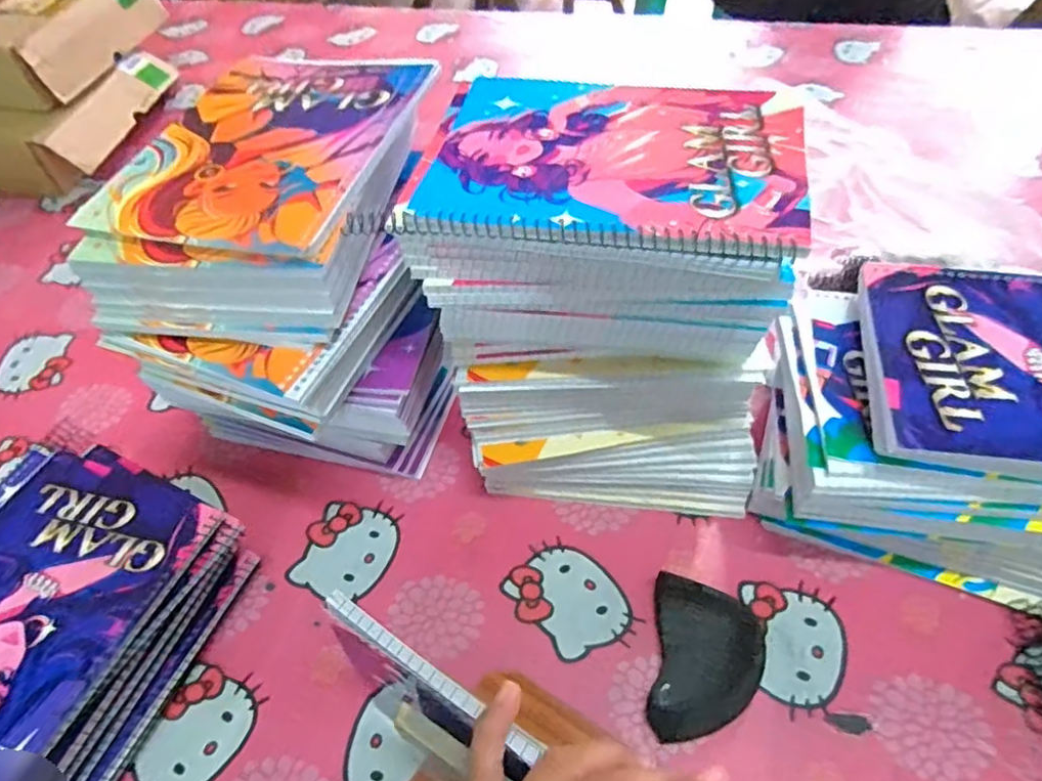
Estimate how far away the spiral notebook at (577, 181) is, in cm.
34.8
